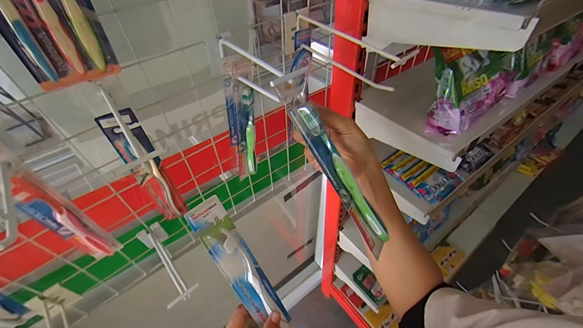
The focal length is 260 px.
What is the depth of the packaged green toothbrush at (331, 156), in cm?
29.0
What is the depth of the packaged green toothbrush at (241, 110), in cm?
42.8
